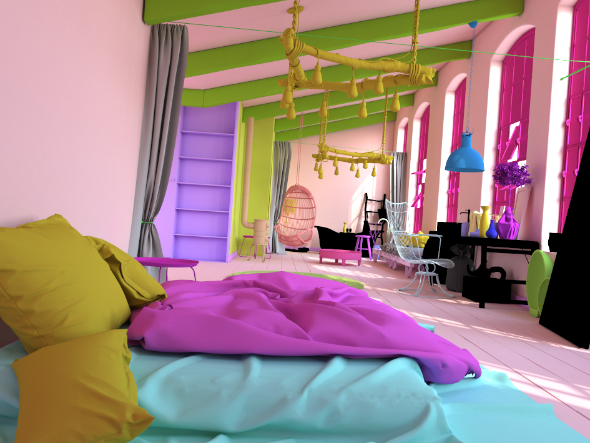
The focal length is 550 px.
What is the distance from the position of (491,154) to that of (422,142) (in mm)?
4822

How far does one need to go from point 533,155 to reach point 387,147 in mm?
8955

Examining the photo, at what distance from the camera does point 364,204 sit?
51.3 feet

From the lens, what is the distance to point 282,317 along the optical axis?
2.73 m

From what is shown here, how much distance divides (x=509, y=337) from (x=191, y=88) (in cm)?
657

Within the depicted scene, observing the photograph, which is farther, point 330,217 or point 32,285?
point 330,217

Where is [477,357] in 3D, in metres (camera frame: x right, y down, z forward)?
(1.29, 0.96, 3.89)

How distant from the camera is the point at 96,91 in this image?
4.14m

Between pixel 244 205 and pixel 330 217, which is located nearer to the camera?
pixel 244 205

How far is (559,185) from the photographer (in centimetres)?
645

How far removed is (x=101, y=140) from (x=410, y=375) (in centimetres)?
303

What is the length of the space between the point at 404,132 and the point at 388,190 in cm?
168

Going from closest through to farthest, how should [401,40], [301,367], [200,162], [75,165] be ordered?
[301,367]
[75,165]
[401,40]
[200,162]

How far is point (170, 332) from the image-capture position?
2.51 m

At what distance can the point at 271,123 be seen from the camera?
1230cm

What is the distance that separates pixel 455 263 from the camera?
25.9 feet

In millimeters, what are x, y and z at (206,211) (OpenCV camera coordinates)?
(-1649, -186, 10320)

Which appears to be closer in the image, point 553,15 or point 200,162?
point 553,15

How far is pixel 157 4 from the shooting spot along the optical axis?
5230 mm

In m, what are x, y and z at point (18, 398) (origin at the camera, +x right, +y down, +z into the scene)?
(-1.08, 0.69, 2.18)

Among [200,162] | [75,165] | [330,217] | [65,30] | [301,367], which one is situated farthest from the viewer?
[330,217]

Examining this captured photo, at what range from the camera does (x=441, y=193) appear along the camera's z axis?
10.8 meters

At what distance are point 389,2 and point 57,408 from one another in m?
6.27
